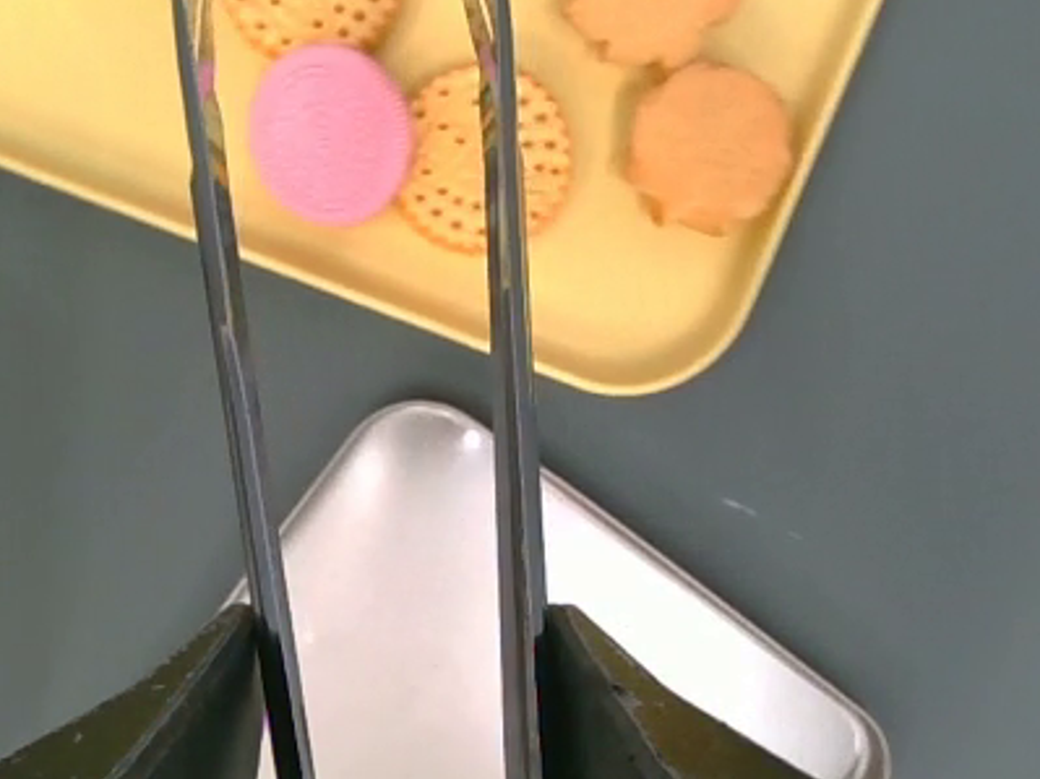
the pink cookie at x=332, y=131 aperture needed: 4.2 cm.
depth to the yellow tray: 26.7 cm.
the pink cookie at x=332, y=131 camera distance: 25.7 cm.
